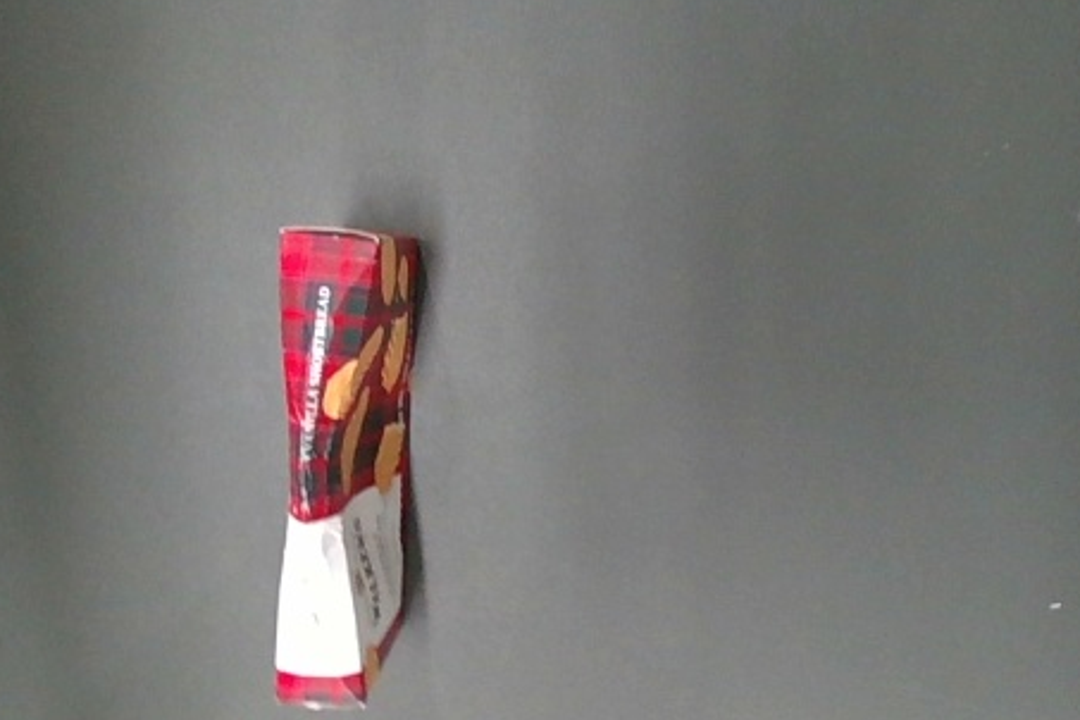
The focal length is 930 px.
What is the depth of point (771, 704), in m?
0.527
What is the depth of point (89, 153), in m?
0.464
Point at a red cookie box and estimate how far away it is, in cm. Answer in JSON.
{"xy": [342, 470], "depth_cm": 41.1}
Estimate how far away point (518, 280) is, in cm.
47.6
